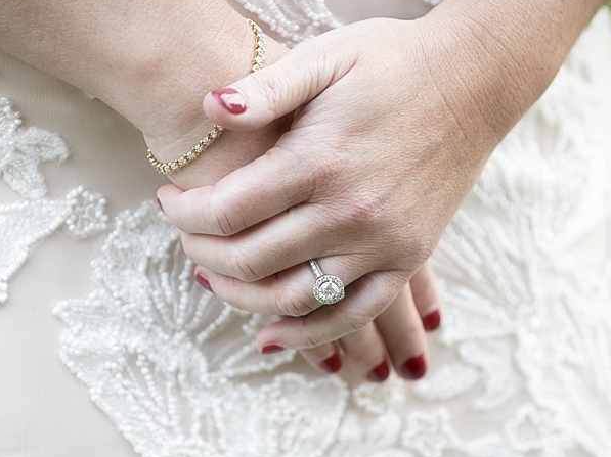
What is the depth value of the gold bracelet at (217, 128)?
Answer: around 13 in
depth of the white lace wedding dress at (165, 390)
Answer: around 14 in
